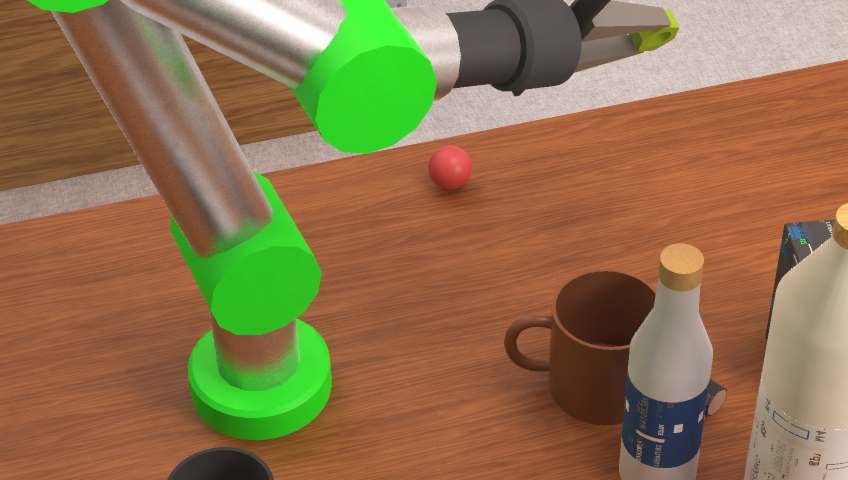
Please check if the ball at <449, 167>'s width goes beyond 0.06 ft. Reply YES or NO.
YES
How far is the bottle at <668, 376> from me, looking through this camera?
4.1 ft
